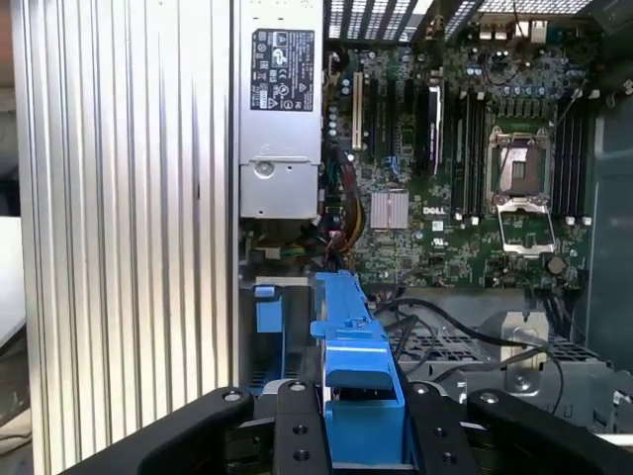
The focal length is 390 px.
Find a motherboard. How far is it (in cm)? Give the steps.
Location: (471, 126)
Endpoints: (454, 286), (461, 41)
Size in the image = √((461 − 454)² + (286 − 41)²) = 245 px
Real size ≈ 29.4 cm
Depth = focal length × real size ÷ size in the image = 390 × 29.4 ÷ 245 = 46.8 cm
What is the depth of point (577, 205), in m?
0.48
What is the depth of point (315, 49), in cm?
31.8
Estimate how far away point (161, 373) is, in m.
0.51
